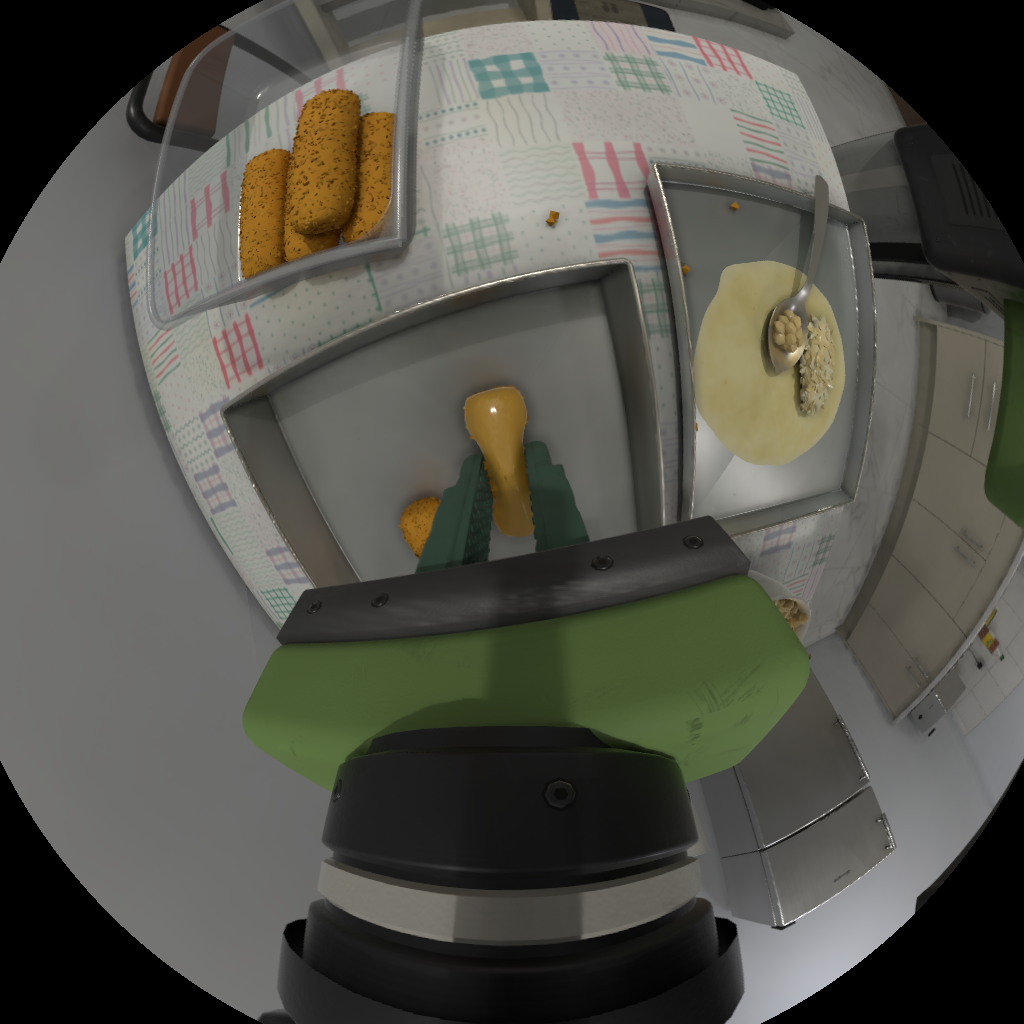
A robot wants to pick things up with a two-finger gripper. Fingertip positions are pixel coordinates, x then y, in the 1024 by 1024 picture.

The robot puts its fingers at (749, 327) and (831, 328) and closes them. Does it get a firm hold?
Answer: Yes

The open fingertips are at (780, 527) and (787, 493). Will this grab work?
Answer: Yes

